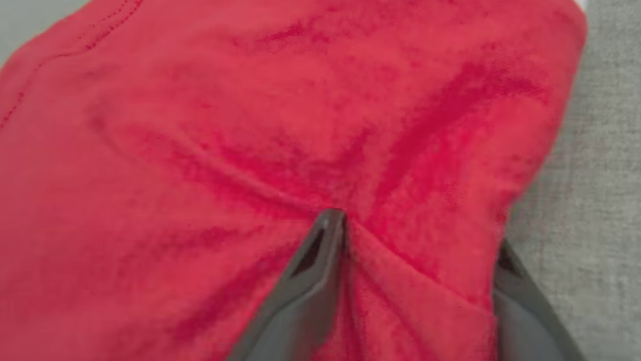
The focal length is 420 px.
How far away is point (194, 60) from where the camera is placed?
0.13 m

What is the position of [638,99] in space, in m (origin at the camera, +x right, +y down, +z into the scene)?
(0.084, -0.022, 0.098)

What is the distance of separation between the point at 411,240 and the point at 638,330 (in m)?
0.05

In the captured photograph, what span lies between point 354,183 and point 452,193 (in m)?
0.03

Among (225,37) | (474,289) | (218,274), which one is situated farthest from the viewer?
(225,37)

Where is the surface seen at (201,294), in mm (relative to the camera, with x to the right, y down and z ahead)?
(-27, 26, 99)

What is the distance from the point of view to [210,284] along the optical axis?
101mm

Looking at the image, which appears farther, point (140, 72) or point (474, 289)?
point (140, 72)

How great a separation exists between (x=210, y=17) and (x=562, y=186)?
0.11m

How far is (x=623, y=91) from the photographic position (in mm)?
101

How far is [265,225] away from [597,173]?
82 millimetres

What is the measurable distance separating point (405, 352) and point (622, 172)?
0.217 feet

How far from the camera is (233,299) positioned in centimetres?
9.8

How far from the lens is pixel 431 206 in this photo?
0.296 feet

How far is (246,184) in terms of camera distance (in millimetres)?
111

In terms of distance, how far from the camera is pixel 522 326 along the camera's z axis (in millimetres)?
68

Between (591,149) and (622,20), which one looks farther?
(622,20)

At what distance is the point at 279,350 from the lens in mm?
70

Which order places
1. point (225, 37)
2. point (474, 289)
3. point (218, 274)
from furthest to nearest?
1. point (225, 37)
2. point (218, 274)
3. point (474, 289)

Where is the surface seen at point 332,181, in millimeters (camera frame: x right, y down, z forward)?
(3, 0, 104)

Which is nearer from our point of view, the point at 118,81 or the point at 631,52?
the point at 631,52

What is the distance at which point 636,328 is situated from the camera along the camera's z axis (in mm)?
71

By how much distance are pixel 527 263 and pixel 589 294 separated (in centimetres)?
1.4
